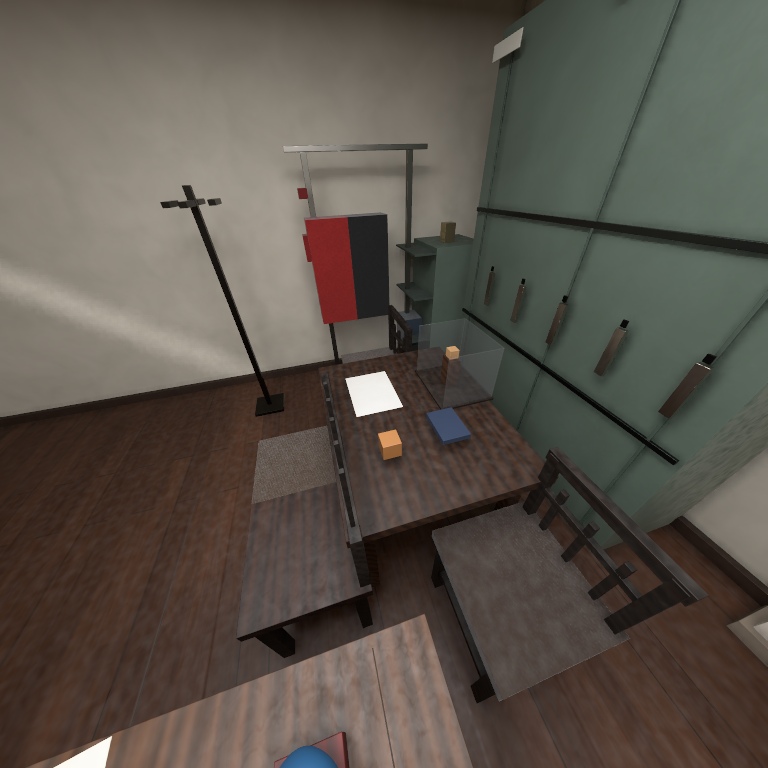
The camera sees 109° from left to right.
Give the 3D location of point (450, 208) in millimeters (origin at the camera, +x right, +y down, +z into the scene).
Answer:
(613, -1618, 2494)

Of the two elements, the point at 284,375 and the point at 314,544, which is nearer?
the point at 314,544

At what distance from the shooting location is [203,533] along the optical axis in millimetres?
1654

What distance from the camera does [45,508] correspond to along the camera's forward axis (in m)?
1.82

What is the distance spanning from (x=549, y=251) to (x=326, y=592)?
182.4 centimetres

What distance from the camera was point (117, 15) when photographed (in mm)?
1475

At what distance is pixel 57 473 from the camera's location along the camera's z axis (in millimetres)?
2047

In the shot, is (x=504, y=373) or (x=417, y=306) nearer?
(x=504, y=373)

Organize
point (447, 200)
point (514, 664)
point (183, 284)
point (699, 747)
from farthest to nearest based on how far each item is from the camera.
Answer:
point (447, 200), point (183, 284), point (699, 747), point (514, 664)

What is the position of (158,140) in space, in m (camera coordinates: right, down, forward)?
(-1.478, -1.596, 1.773)

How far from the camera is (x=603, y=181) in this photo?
1088 millimetres

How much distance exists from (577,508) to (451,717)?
4.408ft

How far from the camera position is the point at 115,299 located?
219.9 centimetres

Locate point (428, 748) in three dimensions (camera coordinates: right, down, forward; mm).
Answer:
(91, 742, 550)

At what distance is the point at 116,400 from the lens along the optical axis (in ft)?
8.62

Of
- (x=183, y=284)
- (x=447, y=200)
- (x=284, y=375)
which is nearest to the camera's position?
(x=183, y=284)

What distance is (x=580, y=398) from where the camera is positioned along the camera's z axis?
4.520ft

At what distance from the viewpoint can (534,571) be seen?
1.00 metres

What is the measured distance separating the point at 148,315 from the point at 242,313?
0.73 metres

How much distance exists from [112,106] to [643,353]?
3154 mm

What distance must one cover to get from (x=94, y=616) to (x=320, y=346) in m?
2.35

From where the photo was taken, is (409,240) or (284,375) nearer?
(409,240)

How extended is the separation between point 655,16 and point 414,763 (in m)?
2.10
